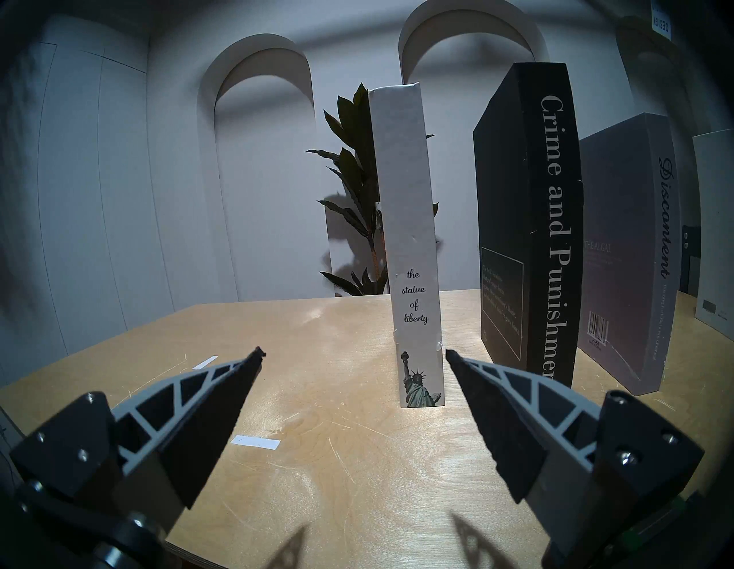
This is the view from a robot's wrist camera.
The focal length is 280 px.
Q1. please estimate depth for the surface at <436, 197>
A1. ~1.6 m

Q2. In terms of distance to the camera, which is greater: the surface at <498, 25> or the surface at <158, 115>?
A2. the surface at <158, 115>

Q3. The surface at <450, 374> and the surface at <519, 357>: which of them is farther from the lens?
A3. the surface at <450, 374>

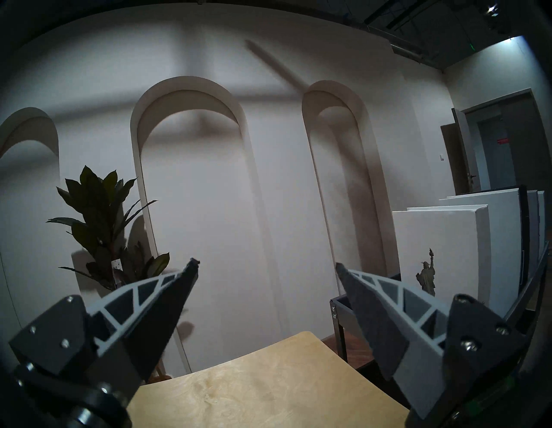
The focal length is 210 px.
Q4. please estimate depth for the surface at <233, 335>
A4. ~1.6 m

Q5. In terms of distance to the camera, which is greater: the surface at <185, 20> or the surface at <405, 110>?
A5. the surface at <405, 110>

Q6. The surface at <453, 276> and the surface at <194, 142>: which of them is farther from the lens?
A6. the surface at <194, 142>

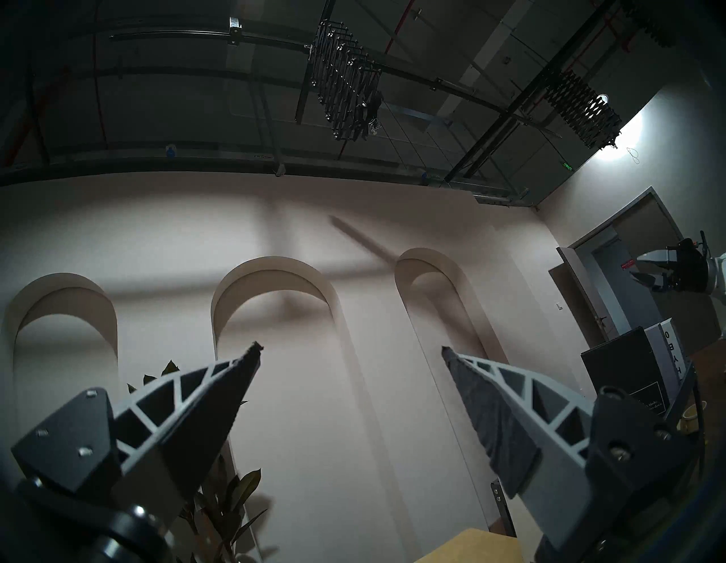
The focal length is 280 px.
Q7. please estimate depth for the surface at <233, 140>
A7. ~3.6 m

Q8. In terms of distance to the camera, which is greater: the surface at <405, 340> or the surface at <253, 105>?
A8. the surface at <253, 105>

Q9. The surface at <184, 248> and the surface at <591, 272>: which of them is farther from the lens?
A9. the surface at <591, 272>

